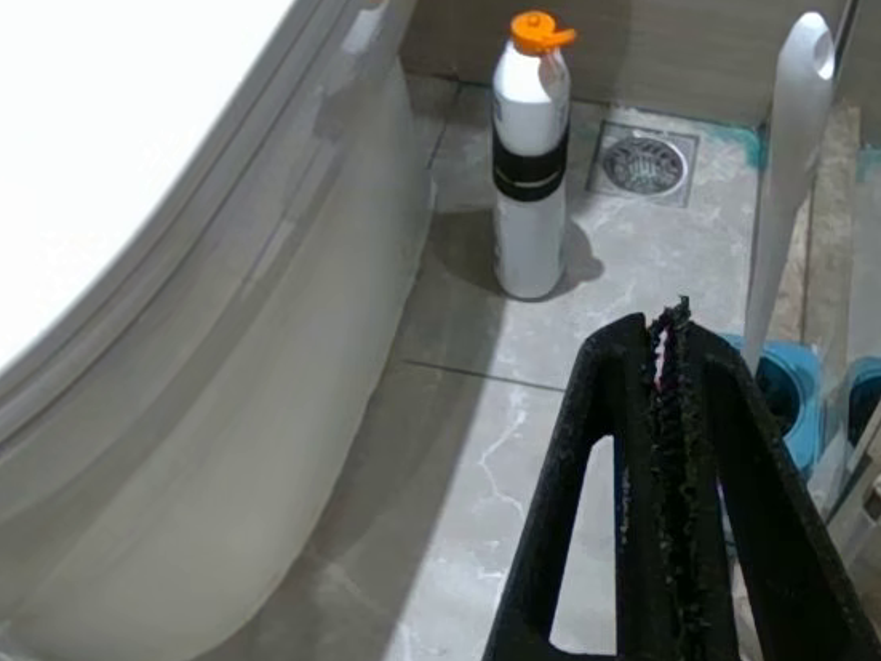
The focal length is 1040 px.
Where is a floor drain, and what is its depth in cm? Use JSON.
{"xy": [645, 165], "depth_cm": 100.7}
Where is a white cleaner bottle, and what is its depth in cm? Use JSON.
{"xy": [530, 77], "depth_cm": 73.2}
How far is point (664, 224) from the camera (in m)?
0.966
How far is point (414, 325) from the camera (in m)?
0.864
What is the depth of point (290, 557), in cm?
74.5
